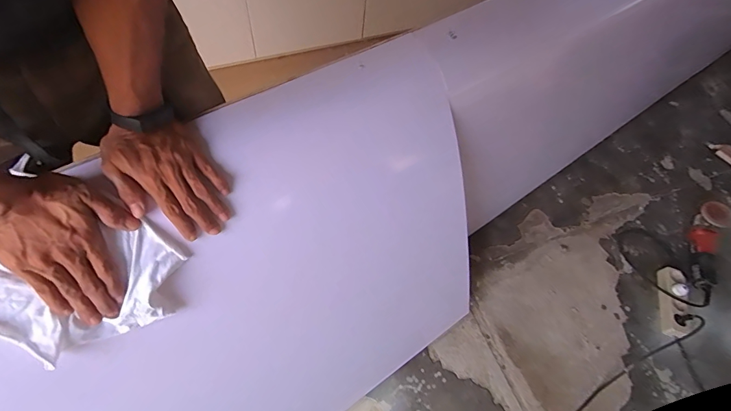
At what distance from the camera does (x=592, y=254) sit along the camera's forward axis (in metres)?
1.211

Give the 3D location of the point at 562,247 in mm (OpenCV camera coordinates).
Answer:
(631, 135, 1210)

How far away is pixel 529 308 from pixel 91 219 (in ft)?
3.477

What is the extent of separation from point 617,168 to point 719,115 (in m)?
0.777

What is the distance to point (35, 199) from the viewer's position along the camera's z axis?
0.401 m

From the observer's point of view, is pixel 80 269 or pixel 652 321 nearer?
pixel 80 269

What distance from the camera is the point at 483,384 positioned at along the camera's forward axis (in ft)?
3.200

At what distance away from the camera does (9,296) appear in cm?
41.4

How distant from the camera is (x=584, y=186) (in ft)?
4.439

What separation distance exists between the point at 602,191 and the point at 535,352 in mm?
674

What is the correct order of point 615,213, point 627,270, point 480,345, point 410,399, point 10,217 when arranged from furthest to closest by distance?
point 615,213, point 627,270, point 480,345, point 410,399, point 10,217

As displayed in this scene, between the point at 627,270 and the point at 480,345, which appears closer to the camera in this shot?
the point at 480,345

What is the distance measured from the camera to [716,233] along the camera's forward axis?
1224 millimetres

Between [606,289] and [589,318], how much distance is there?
12.8cm

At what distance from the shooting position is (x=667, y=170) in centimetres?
148.1

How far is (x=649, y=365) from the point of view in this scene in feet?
3.405

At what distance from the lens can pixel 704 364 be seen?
1077 mm

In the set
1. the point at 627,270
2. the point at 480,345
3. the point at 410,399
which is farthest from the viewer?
the point at 627,270

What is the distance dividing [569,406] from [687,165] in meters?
1.136

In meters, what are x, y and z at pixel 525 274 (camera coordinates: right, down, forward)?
(0.482, 0.207, 1.140)

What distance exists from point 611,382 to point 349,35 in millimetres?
1366

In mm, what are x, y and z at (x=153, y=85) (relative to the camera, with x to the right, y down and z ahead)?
(-239, -135, 430)

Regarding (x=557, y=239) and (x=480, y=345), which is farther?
(x=557, y=239)
